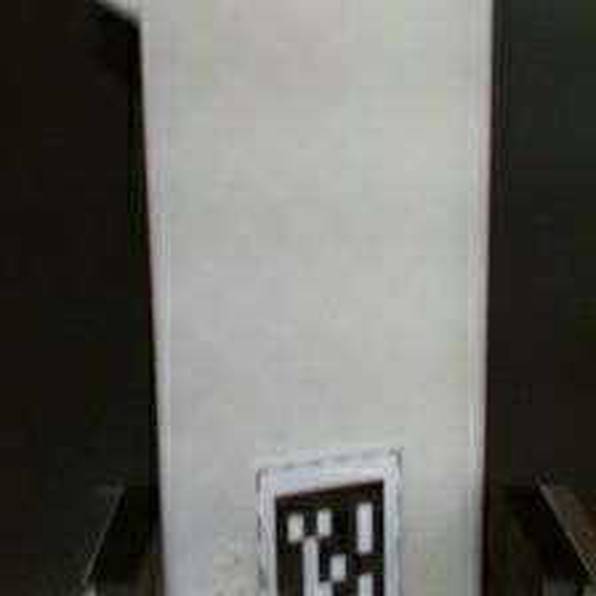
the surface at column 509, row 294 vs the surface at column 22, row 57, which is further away surface at column 509, row 294
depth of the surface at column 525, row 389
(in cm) 21.9
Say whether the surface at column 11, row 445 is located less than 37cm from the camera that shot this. Yep.
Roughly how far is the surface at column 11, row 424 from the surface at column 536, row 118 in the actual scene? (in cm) 26.3
